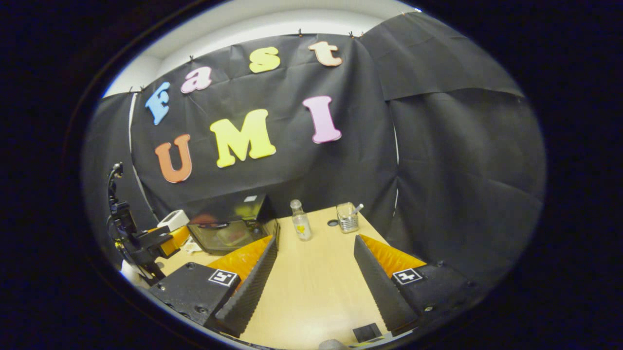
<question>More than 40 cm between the camera and the point at column 388, row 178? Reply YES or NO.</question>
<answer>YES</answer>
<question>camera to the point at column 342, row 71 distance pls</question>
<answer>approximately 70.3 cm</answer>
<question>Is the point at column 347, row 90 more than 50 cm from where the picture was taken? Reply YES or NO.</question>
<answer>YES</answer>
<question>How far off is the point at column 186, row 125 from whoever took this picture?</question>
<answer>approximately 61.2 cm</answer>
<question>Estimate the real-world distance between the point at column 398, row 97 and the point at column 424, row 154.</question>
<answer>approximately 38.6 cm</answer>
<question>What is the distance between the camera and the point at column 424, row 154?</question>
<answer>approximately 63.9 cm</answer>
